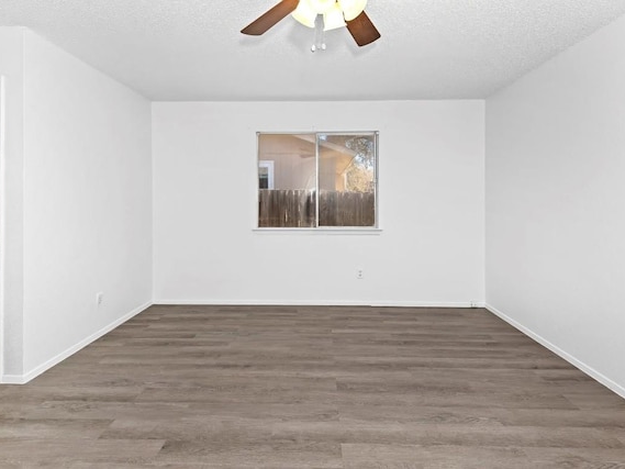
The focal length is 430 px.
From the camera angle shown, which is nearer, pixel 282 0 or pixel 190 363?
pixel 282 0

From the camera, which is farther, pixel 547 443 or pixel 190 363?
pixel 190 363

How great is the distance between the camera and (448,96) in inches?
184

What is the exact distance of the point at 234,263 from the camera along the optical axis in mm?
4990

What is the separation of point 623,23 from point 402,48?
1378 millimetres

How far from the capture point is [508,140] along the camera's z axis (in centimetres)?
429

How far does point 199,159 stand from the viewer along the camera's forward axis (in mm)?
4980

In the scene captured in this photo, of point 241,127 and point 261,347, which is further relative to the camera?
point 241,127

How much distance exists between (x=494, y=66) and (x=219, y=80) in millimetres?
2501

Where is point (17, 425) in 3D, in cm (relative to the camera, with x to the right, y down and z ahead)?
(-155, 100, 221)

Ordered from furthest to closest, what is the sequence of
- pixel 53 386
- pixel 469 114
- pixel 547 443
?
pixel 469 114 > pixel 53 386 > pixel 547 443

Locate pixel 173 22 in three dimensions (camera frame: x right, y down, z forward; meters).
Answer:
(-0.91, -1.38, 2.77)

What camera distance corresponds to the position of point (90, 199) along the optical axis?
367 centimetres

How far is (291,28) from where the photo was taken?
2884 millimetres

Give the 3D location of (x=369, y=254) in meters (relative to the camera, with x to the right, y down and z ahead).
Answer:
(0.67, 0.23, 4.95)

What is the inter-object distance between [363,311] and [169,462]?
3.04m

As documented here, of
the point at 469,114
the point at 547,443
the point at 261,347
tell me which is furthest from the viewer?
the point at 469,114

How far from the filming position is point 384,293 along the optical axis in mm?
4959

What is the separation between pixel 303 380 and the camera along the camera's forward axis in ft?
9.21

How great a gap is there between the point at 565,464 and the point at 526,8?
2.50 metres

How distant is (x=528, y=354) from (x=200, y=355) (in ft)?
8.42

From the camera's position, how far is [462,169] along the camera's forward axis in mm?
4882

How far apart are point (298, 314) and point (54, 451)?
9.04 ft
